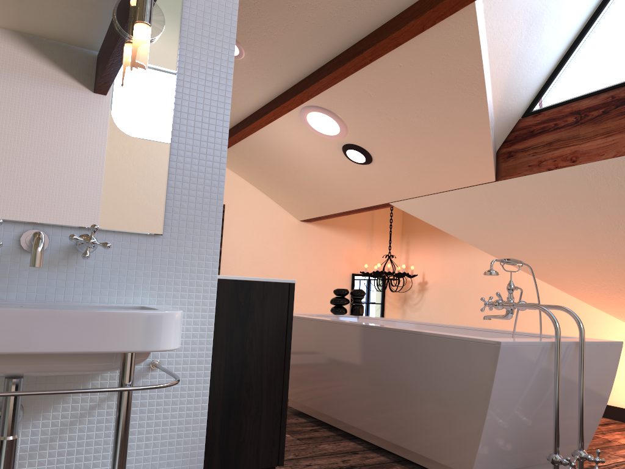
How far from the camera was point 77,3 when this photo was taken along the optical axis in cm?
139

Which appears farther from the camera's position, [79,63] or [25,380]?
[79,63]

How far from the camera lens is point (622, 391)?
3.91 metres

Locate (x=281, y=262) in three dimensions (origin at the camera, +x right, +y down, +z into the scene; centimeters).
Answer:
(-31, 6, 549)

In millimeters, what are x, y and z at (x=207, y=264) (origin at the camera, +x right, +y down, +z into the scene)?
(-295, 24, 1517)

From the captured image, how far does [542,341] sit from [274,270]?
11.5 ft

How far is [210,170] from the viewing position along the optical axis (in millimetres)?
1539

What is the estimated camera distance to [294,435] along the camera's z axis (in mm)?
3079

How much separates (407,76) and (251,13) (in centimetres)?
93

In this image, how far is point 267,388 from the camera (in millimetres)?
1868

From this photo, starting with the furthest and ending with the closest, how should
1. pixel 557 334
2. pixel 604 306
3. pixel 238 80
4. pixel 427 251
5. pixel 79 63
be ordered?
pixel 427 251 > pixel 238 80 > pixel 604 306 > pixel 557 334 > pixel 79 63

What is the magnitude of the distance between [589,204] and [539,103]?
67 cm

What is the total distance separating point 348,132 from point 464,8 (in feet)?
4.60

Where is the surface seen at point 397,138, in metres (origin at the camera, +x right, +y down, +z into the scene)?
(0.55, -0.76, 3.48)

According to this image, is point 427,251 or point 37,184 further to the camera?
point 427,251

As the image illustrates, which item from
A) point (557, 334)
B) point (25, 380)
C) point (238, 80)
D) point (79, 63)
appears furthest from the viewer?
point (238, 80)

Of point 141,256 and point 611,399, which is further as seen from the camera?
point 611,399

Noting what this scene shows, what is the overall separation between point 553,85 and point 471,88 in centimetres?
67

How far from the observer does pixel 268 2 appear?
113 inches

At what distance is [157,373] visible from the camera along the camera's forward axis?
1.44 meters

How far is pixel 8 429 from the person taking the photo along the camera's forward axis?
103 centimetres

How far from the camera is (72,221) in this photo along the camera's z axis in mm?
1337

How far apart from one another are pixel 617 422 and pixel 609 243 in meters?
1.60
